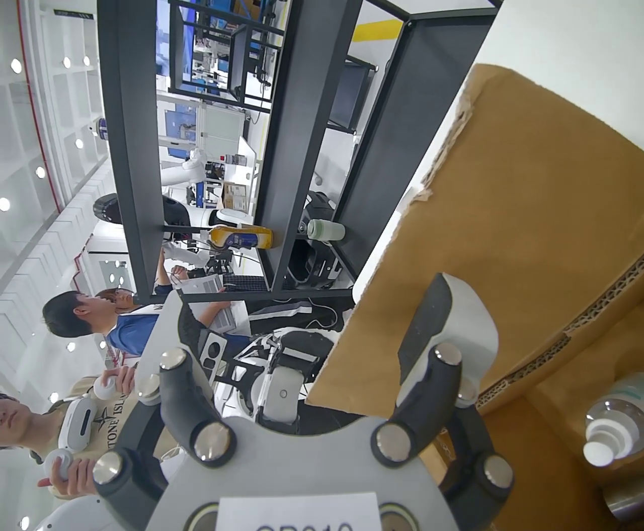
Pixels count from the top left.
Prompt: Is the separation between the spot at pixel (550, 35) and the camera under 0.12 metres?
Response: nope

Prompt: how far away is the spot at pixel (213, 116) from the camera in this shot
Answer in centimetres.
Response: 342.6 centimetres from the camera.

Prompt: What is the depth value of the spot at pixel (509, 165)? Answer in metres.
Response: Depth: 0.085 metres.

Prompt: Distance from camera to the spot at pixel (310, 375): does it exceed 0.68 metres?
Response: nope

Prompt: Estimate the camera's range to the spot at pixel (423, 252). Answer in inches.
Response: It's about 4.1 inches away.

